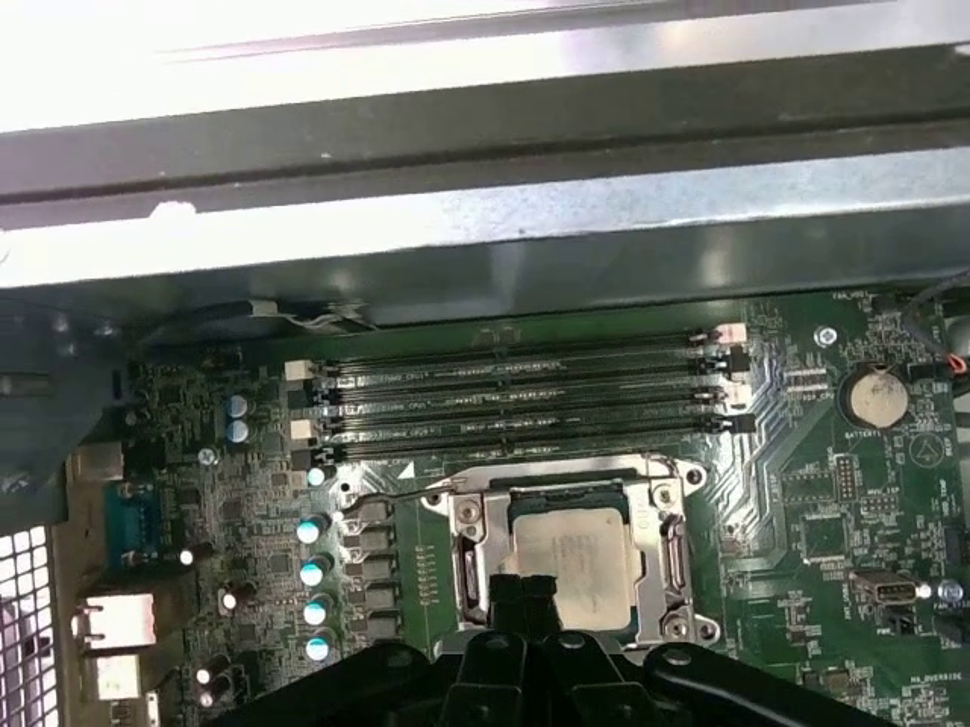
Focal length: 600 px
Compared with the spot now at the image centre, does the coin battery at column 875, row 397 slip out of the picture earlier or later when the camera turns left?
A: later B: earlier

B

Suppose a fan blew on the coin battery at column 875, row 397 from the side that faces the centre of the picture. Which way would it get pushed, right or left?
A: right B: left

A

